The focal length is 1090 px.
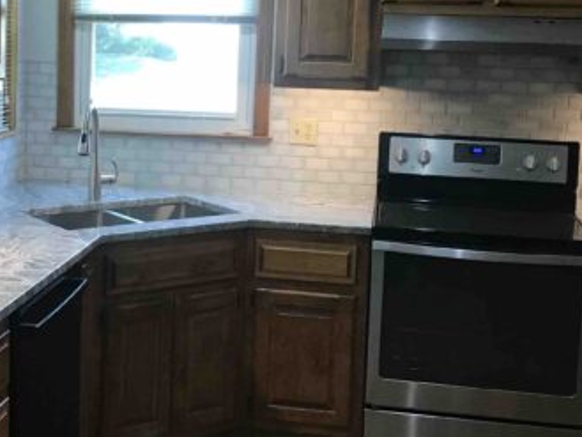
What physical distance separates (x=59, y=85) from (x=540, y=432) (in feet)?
7.38

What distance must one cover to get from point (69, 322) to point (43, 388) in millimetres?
236

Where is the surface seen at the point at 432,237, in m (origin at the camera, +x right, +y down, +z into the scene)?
(0.48, 0.06, 3.79)

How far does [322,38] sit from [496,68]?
0.73m

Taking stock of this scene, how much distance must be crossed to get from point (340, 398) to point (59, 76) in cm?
170

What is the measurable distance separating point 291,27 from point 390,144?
0.63m

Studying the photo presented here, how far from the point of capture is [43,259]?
313cm

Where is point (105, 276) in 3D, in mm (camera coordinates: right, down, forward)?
(-606, 191, 3529)

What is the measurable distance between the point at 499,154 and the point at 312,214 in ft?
2.54

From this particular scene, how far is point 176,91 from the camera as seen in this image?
14.4 ft

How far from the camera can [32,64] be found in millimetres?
4355

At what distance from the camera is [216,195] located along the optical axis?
14.3ft

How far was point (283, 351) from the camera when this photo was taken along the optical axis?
397 centimetres

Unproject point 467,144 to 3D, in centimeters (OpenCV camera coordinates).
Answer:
(67, -29, 424)

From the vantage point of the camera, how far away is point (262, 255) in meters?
3.92

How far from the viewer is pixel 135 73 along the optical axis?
4.38 m

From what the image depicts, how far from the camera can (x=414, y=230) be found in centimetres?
379

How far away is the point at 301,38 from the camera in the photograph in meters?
4.02
